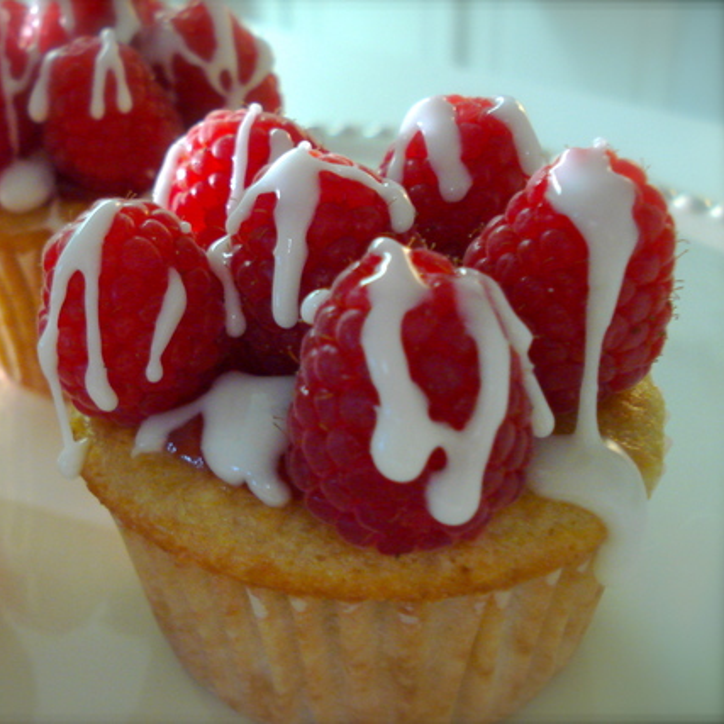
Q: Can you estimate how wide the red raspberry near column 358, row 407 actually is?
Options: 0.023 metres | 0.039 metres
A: 0.023 metres
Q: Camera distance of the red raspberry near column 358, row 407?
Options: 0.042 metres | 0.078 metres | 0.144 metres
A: 0.144 metres
